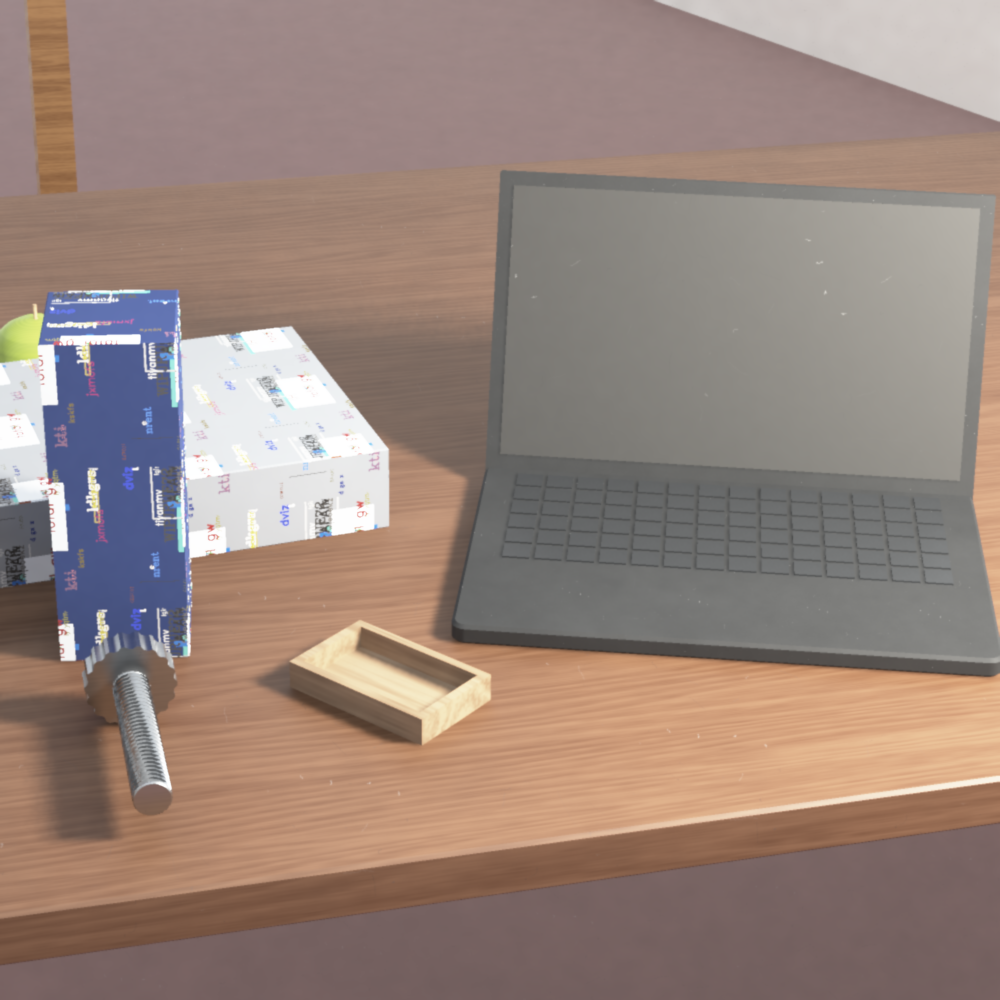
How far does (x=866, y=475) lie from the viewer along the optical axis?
4.815 ft

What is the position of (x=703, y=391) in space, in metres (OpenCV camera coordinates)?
(0.128, -0.068, 1.469)

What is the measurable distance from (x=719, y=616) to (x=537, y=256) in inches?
11.06

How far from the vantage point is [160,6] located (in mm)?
5049

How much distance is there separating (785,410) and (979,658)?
0.245 meters

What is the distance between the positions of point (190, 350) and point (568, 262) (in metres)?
0.261

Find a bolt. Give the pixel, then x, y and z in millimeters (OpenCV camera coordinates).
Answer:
[135,702], at (-185, 103, 1187)

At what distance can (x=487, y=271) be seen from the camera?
5.982 ft

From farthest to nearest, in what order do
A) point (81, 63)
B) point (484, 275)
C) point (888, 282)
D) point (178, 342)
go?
point (81, 63) → point (484, 275) → point (888, 282) → point (178, 342)

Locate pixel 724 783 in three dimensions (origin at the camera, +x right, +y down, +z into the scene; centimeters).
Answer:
(11.4, 14.4, 119.2)

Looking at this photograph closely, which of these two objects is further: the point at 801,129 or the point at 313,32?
the point at 313,32

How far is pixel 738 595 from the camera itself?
1344 millimetres

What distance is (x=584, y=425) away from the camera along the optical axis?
147.7 centimetres

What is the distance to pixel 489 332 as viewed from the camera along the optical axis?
1.714 metres

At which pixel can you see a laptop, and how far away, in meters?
[735,425], 1.470 meters

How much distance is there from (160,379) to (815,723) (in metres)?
0.390

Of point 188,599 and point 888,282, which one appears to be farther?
point 888,282

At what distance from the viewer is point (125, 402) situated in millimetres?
1219

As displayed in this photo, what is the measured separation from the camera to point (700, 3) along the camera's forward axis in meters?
5.056
